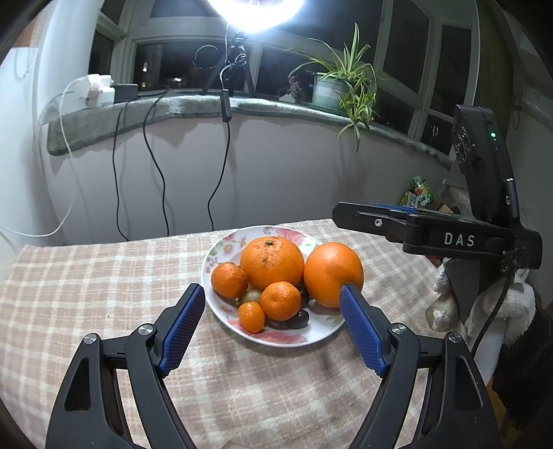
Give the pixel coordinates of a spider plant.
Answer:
(346, 86)

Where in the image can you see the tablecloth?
(86, 276)

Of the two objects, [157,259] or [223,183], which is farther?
[223,183]

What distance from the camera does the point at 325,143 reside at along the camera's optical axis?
49.8 cm

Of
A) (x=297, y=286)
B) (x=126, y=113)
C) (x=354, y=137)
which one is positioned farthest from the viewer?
(x=354, y=137)

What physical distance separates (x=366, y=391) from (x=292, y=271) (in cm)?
15.6

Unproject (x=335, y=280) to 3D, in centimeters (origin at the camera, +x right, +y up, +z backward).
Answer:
(5.8, -4.8, -18.9)

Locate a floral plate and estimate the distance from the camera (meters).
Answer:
(221, 249), 0.258 meters

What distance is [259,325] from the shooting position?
17.5 centimetres

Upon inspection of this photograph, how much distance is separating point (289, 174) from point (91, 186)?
1.584 feet

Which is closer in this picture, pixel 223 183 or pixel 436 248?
pixel 436 248

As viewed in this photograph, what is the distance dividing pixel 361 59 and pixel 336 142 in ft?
3.808

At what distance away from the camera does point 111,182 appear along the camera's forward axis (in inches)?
14.09

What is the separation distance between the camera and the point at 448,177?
826mm

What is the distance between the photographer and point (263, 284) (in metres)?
0.212

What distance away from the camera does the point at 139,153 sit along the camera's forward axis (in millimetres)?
352

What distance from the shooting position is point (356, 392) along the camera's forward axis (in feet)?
0.505

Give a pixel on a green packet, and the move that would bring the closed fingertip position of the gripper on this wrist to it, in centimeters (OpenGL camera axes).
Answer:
(416, 192), offset (57.0, 18.4, -55.9)

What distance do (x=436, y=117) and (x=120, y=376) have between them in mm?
2366

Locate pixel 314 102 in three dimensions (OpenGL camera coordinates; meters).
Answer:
(0.119, 0.367, -0.525)

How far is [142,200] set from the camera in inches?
16.32
